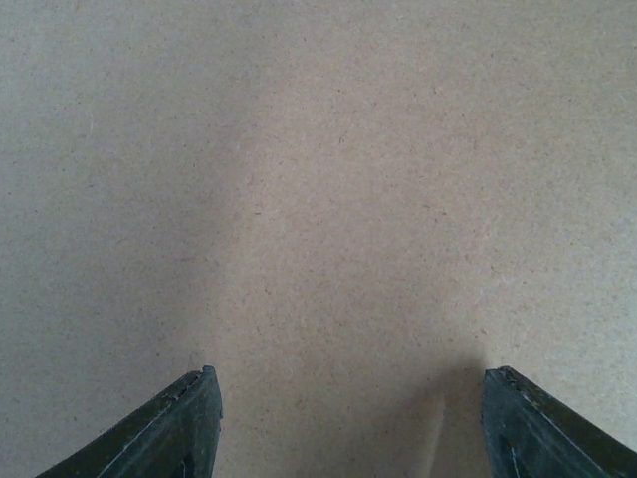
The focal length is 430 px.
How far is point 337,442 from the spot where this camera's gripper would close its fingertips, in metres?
0.014

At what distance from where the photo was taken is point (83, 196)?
120 millimetres

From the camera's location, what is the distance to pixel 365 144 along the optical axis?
111 millimetres

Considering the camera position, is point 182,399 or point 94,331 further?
point 94,331

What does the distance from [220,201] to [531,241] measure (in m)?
0.078

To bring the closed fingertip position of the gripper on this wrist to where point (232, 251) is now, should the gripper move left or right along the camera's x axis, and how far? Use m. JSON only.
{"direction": "left", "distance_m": 0.029}

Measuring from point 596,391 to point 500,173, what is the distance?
5.5 cm

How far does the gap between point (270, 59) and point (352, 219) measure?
51 mm

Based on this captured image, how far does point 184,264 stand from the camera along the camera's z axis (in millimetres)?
112

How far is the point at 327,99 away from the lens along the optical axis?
11.4 cm

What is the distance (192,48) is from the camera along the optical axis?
0.122m

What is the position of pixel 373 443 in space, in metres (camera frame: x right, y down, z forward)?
(0.013, 0.047, 0.098)

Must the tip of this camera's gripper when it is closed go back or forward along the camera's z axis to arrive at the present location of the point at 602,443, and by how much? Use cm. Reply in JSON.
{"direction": "back", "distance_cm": 3.8}

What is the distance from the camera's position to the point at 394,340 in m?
0.101

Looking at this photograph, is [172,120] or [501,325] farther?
[172,120]

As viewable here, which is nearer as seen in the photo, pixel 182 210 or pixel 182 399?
pixel 182 399

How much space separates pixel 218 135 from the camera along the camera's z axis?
0.382ft

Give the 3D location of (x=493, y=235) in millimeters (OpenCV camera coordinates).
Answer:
(42, -1, 102)

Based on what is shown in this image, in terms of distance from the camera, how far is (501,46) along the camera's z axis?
0.111 m

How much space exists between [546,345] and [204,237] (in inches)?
3.42

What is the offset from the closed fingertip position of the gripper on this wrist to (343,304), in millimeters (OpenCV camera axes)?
(-1, -18, 9)

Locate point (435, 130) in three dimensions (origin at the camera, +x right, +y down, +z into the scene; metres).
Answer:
(0.030, -0.028, 0.109)

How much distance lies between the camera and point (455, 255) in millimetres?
103

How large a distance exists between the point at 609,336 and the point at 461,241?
40mm
